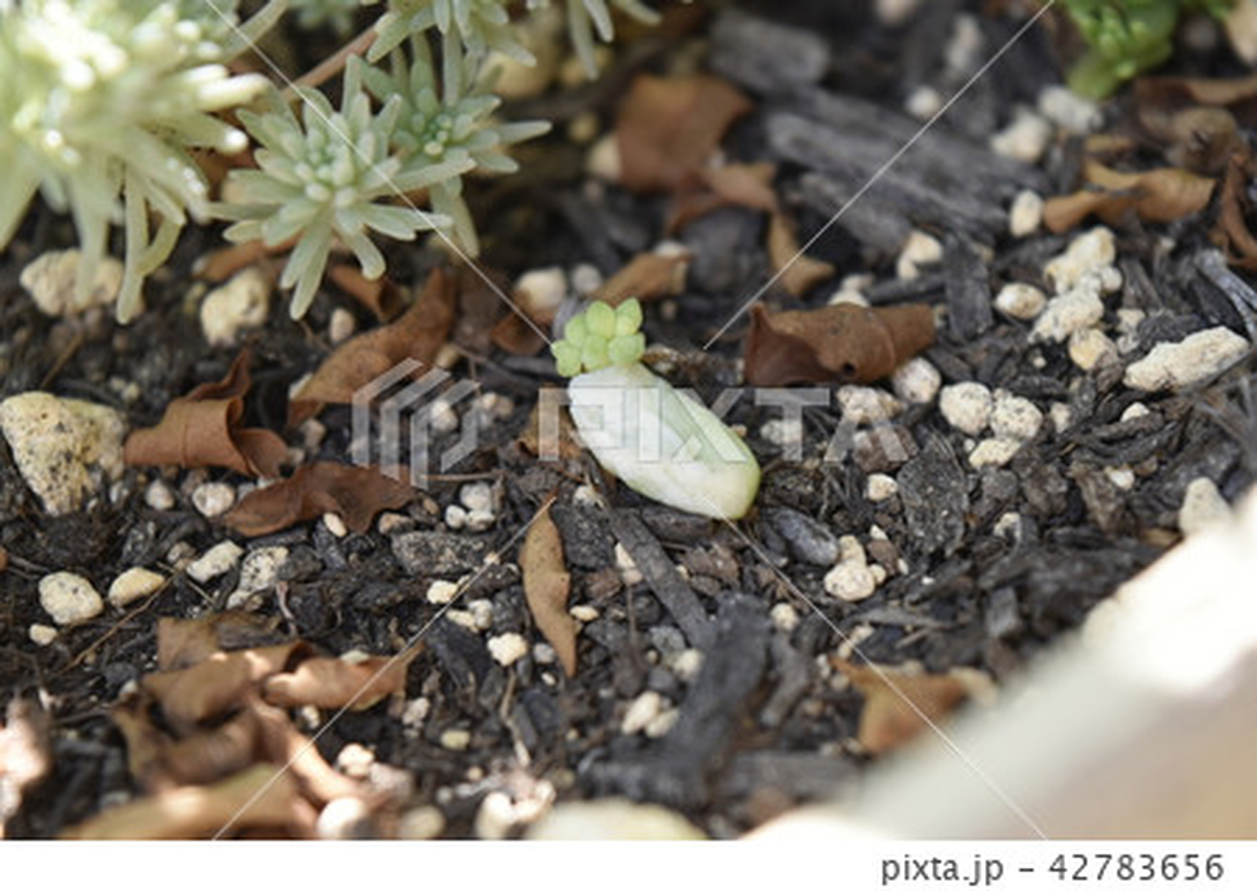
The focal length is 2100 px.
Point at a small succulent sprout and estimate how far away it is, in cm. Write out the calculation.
Location: (649, 420)
Opposite edges: (565, 328), (736, 518)
Size in pixels = √((736 − 565)² + (518 − 328)²) = 256 px
True size ≈ 2.9 cm
Distance = focal length × true size / size in pixels = 2100 × 2.9 / 256 = 23.8 cm
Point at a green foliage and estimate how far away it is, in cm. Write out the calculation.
Location: (601, 339)
Opposite edges: (554, 358), (641, 319)
Size in pixels = √((641 − 554)² + (358 − 319)²) = 95 px
True size ≈ 1.1 cm
Distance = focal length × true size / size in pixels = 2100 × 1.1 / 95 = 24.3 cm
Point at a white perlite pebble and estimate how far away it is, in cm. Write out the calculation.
Location: (62, 283)
Opposite edges: (20, 280), (121, 283)
Size in pixels = √((121 − 20)² + (283 − 280)²) = 101 px
True size ≈ 1.3 cm
Distance = focal length × true size / size in pixels = 2100 × 1.3 / 101 = 27.0 cm
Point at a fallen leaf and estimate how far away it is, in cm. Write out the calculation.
Location: (205, 811)
Opposite edges: (62, 833), (300, 797)
Size in pixels = √((300 − 62)² + (833 − 797)²) = 241 px
True size ≈ 2.4 cm
Distance = focal length × true size / size in pixels = 2100 × 2.4 / 241 = 20.9 cm
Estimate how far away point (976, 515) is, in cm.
23.2
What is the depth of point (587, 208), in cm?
28.3
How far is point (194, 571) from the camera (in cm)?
24.0
